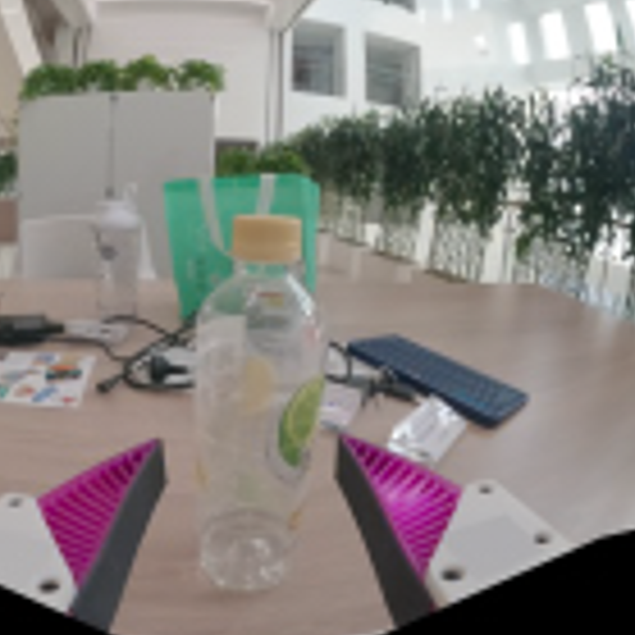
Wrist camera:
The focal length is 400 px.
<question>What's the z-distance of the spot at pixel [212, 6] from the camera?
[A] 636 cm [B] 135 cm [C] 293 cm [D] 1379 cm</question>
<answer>A</answer>
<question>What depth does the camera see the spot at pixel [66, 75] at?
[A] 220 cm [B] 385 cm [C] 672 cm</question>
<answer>A</answer>
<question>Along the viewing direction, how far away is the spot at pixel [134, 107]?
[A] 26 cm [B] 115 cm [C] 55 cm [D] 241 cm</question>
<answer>D</answer>
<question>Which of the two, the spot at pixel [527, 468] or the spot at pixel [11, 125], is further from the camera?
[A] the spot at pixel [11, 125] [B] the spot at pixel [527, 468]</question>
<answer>A</answer>
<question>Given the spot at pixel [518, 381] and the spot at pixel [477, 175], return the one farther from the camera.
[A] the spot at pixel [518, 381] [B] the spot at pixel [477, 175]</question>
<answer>B</answer>
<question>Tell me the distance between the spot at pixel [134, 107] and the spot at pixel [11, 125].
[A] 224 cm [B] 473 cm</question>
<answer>B</answer>
